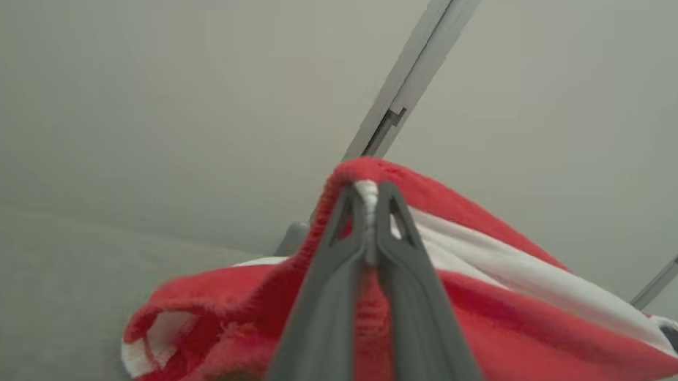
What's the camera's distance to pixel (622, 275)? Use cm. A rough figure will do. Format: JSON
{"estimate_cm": 94}
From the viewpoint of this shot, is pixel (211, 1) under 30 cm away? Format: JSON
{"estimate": false}
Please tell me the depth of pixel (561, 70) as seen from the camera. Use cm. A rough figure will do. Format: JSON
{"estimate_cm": 58}
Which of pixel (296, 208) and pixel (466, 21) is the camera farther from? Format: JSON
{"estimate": "pixel (296, 208)"}
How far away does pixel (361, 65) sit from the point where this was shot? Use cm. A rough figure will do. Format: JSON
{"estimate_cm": 53}
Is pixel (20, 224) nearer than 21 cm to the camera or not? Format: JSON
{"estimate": false}
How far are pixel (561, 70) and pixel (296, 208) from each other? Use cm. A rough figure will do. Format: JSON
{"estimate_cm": 53}
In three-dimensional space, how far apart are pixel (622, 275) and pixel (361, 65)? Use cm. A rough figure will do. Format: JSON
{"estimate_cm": 98}
